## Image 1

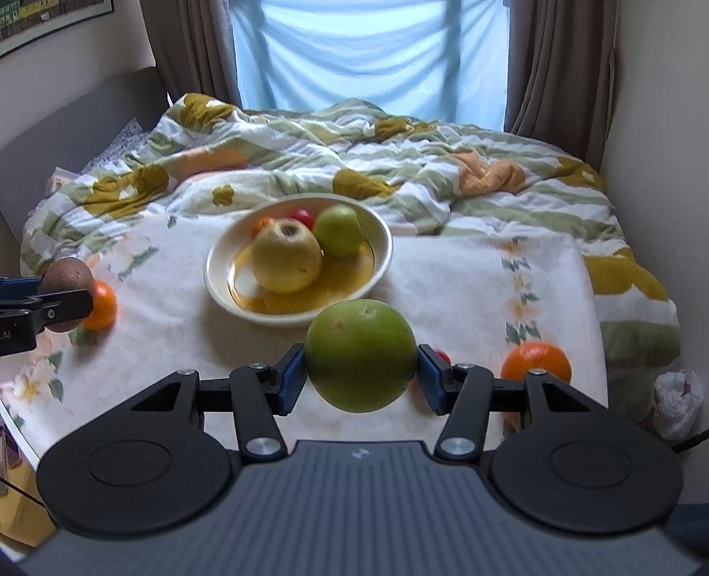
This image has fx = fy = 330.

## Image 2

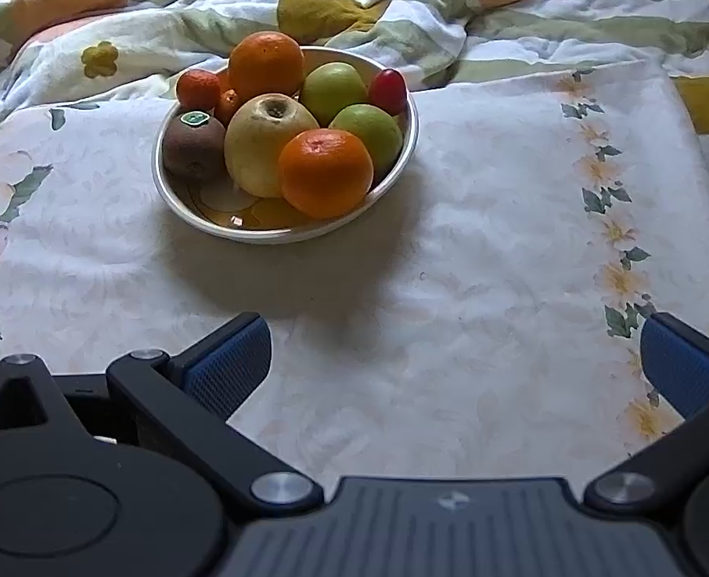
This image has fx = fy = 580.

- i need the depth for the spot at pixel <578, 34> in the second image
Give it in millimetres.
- Approximately 768mm.
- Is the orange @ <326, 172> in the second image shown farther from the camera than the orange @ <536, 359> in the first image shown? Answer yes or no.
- Yes.
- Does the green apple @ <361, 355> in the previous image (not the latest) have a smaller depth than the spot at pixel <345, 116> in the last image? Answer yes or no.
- Yes.
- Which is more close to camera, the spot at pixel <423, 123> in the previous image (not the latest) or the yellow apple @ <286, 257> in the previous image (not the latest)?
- The yellow apple @ <286, 257> in the previous image (not the latest).
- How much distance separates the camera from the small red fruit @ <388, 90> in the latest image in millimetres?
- Approximately 394mm.
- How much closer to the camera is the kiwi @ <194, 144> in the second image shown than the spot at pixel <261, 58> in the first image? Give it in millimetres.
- 946mm.
